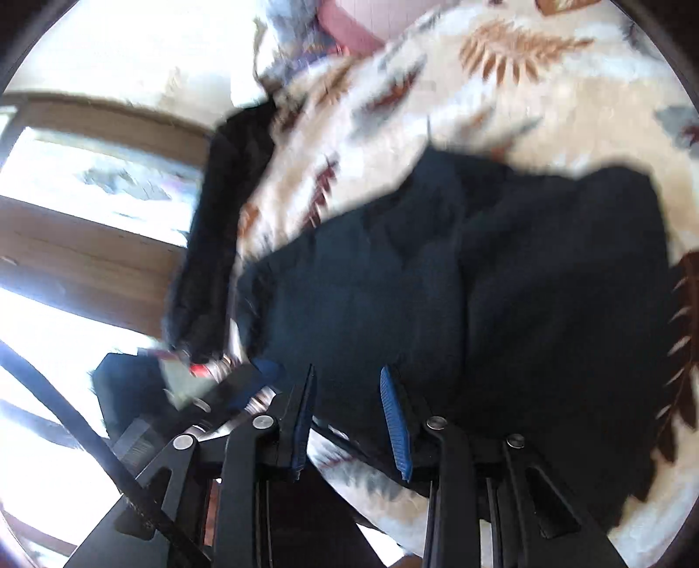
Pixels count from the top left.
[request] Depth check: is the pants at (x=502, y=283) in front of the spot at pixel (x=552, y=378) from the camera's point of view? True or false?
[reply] False
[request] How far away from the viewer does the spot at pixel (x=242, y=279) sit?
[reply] 32.8 cm
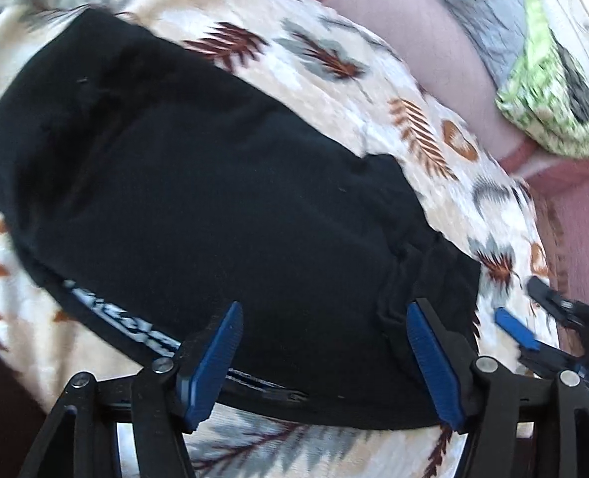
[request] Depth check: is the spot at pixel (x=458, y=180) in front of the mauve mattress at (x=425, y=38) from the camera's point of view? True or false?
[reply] True
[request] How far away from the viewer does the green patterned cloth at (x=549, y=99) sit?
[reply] 43.7 cm
